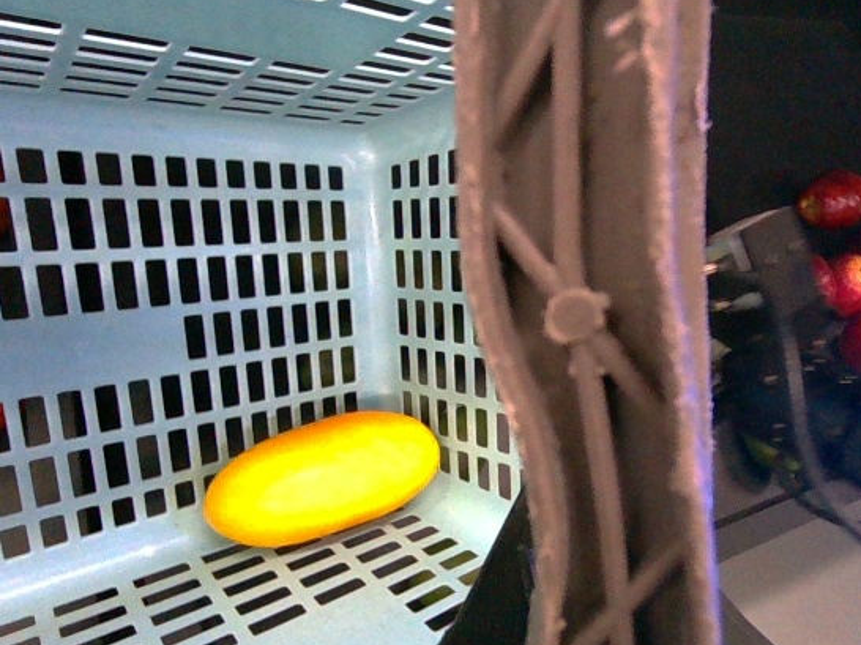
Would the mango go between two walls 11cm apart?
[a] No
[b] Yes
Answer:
[b]
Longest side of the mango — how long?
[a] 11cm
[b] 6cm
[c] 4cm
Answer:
[a]
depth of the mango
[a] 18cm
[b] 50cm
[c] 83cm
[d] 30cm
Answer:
[d]
